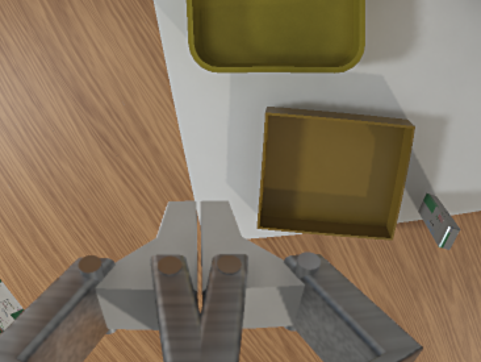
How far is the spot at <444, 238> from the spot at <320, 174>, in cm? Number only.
10.2
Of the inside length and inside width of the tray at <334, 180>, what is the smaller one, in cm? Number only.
8.3
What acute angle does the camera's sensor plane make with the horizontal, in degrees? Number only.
23
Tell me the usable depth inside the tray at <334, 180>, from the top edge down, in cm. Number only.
1.9
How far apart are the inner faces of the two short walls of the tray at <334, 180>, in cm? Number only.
10.0
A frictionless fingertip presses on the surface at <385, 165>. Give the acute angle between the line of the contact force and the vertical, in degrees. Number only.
0
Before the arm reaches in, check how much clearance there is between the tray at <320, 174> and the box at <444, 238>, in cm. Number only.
2.2
